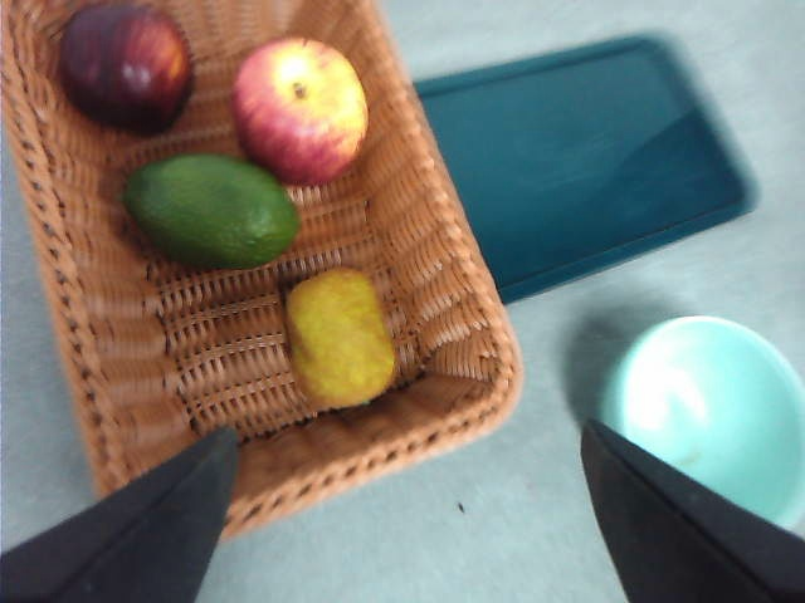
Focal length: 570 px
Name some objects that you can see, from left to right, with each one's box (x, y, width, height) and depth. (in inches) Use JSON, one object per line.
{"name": "brown wicker basket", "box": [3, 0, 519, 535], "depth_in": 11.4}
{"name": "dark red fruit", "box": [59, 5, 132, 129], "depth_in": 10.9}
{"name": "green avocado", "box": [123, 153, 176, 116], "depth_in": 10.7}
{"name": "red yellow apple", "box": [233, 38, 134, 147], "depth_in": 11.0}
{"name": "yellow fruit", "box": [287, 268, 108, 142], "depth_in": 10.8}
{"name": "dark teal tray", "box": [416, 38, 334, 264], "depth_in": 15.8}
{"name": "mint green bowl", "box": [600, 317, 205, 212], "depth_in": 14.6}

